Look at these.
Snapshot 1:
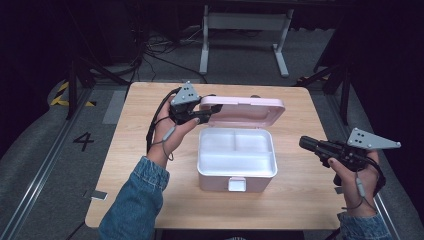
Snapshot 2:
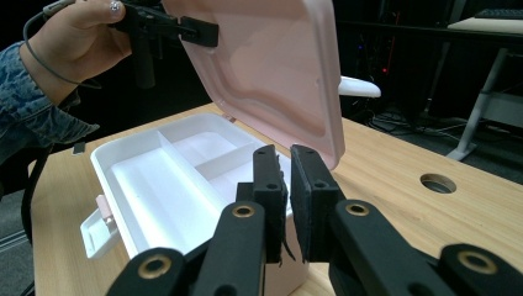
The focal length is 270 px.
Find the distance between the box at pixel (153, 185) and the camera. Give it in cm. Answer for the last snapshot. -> 28.0 cm
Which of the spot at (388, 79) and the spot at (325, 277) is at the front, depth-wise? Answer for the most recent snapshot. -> The spot at (325, 277)
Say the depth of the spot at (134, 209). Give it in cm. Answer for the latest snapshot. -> 25.2 cm
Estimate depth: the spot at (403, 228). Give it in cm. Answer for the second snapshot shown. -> 34.5 cm
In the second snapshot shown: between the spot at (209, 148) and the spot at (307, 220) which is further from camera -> The spot at (209, 148)
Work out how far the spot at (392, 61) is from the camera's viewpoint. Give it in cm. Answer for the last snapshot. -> 196.0 cm
